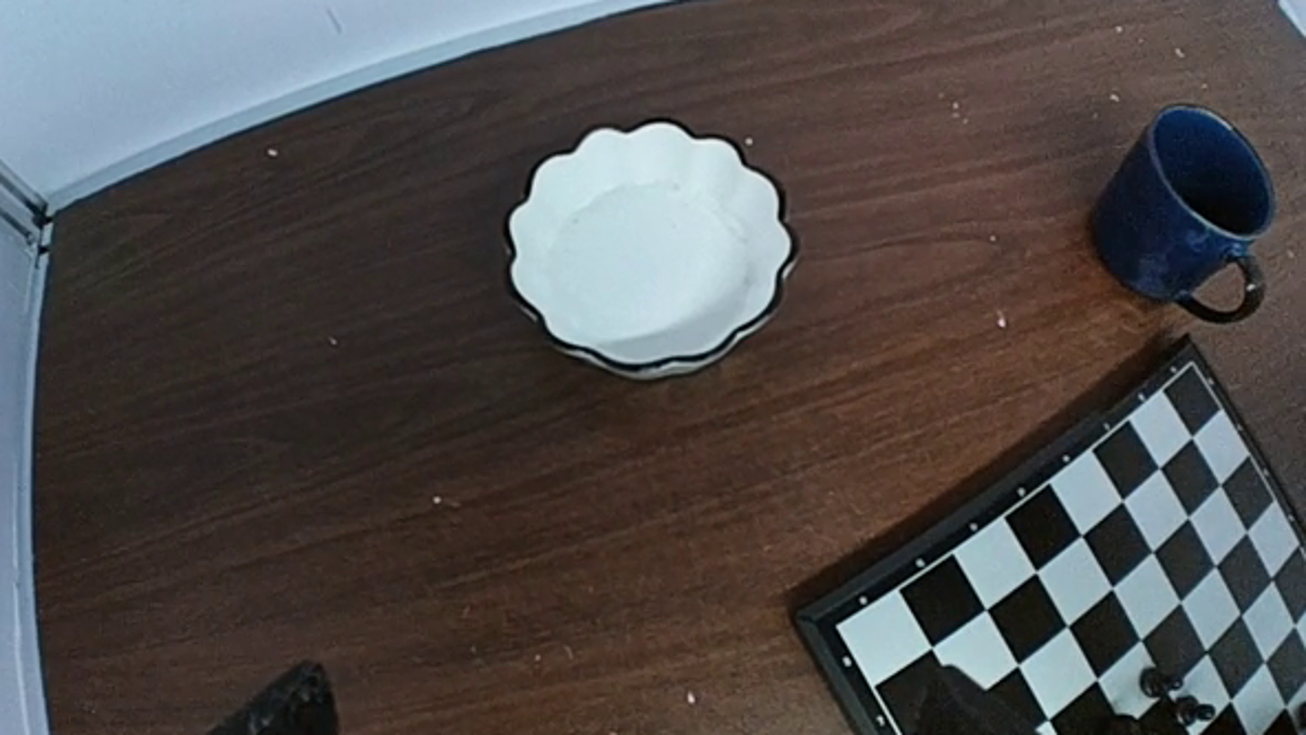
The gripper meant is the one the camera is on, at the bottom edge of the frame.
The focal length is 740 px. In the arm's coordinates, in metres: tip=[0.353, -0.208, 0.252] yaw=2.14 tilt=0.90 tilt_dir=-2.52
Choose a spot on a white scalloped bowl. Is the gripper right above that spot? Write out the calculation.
White scalloped bowl: at (651, 241)
Going straight down, the gripper lands at: (662, 692)
Offset right in the picture ≈ -0.003 m
Offset up in the picture ≈ 0.226 m
Picture right, in the arm's axes = (cos(yaw), sin(yaw)) = (cos(2.14), sin(2.14)) = (-0.539, 0.842)
Picture up, in the arm's axes = (-sin(yaw), cos(yaw)) = (-0.842, -0.539)
Move = offset right × picture right + offset up × picture up = -0.003 × (-0.539, 0.842) + 0.226 × (-0.842, -0.539) = (-0.189, -0.124) m
New position = tip + move = (0.353, -0.208) + (-0.189, -0.124) = (0.164, -0.332) m
Distance to move = √((-0.189)² + (-0.124)²) = 0.226 m
Lined up (within 0.02 m)? 0.226 ≥ 0.02, so no
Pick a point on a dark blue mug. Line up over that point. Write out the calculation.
Dark blue mug: at (1152, 241)
Going straight down, the gripper lands at: (662, 692)
Offset right in the picture ≈ 0.274 m
Offset up in the picture ≈ 0.201 m
Picture right, in the arm's axes = (cos(yaw), sin(yaw)) = (cos(2.14), sin(2.14)) = (-0.539, 0.842)
Picture up, in the arm's axes = (-sin(yaw), cos(yaw)) = (-0.842, -0.539)
Move = offset right × picture right + offset up × picture up = 0.274 × (-0.539, 0.842) + 0.201 × (-0.842, -0.539) = (-0.317, 0.122) m
New position = tip + move = (0.353, -0.208) + (-0.317, 0.122) = (0.036, -0.086) m
Distance to move = √((-0.317)² + 0.122²) = 0.340 m
Lined up already (within 0.02 m)? 0.340 ≥ 0.02, so no
